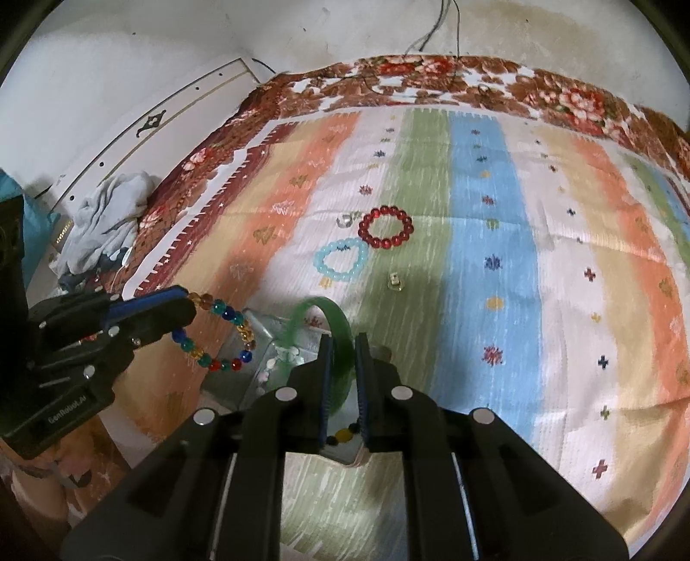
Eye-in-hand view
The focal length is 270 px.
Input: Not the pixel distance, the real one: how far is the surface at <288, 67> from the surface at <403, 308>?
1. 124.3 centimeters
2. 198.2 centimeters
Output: 1
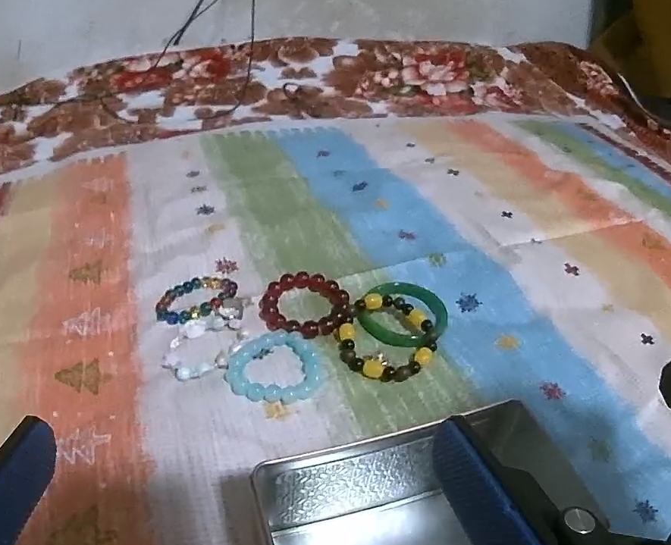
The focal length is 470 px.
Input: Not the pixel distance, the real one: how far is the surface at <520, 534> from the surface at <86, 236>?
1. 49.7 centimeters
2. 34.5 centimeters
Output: 1
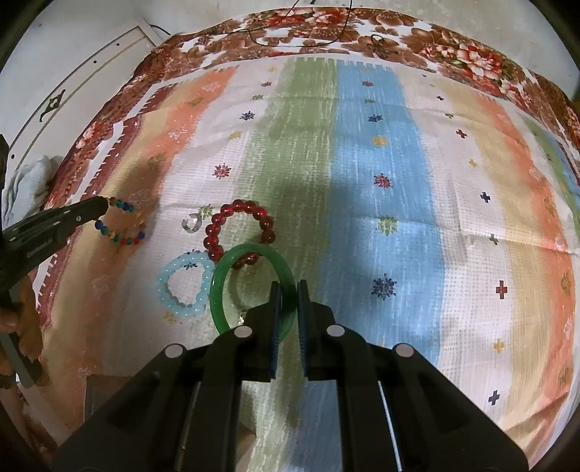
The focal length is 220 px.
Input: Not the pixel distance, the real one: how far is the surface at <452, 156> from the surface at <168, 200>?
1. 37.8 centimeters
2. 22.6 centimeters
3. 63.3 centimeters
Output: 1
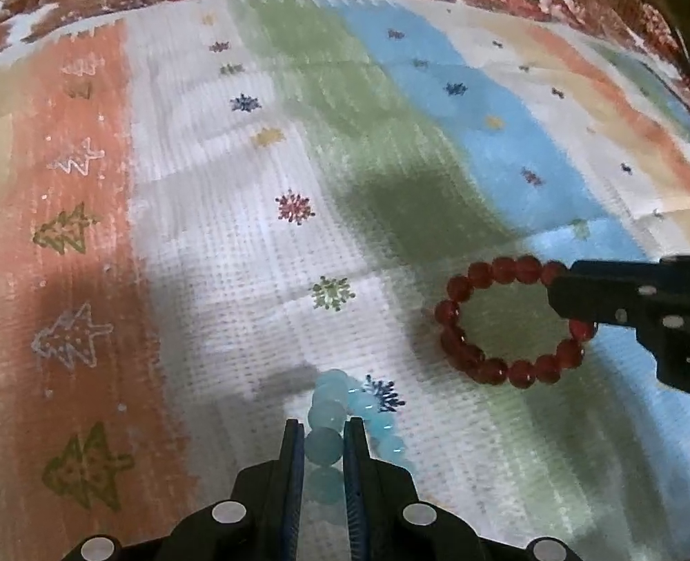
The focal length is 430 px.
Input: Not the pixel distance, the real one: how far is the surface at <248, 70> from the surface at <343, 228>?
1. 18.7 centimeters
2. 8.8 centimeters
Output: 1
